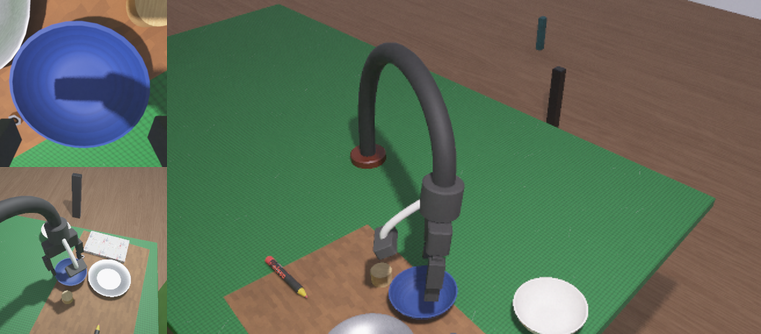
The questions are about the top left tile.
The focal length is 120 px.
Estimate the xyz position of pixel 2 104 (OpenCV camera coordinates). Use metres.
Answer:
(-0.108, 0.029, 0.169)

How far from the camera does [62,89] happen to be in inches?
5.85

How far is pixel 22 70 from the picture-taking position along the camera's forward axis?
0.120 metres

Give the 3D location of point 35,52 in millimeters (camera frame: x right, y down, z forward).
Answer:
(-44, -28, 115)

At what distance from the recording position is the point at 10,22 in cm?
11.6

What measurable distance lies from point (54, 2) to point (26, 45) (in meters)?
0.052

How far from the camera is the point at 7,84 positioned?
0.515 feet

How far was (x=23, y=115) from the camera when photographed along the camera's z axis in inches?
5.16

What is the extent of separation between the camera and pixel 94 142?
0.461 feet

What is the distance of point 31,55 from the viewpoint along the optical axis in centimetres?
11.5

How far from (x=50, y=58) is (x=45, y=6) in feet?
0.163

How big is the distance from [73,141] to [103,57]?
10.0cm

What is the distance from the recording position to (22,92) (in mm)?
129

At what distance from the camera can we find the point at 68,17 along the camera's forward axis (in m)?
0.122

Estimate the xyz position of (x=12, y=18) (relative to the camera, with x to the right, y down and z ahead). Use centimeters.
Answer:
(-6.4, -5.8, 11.4)
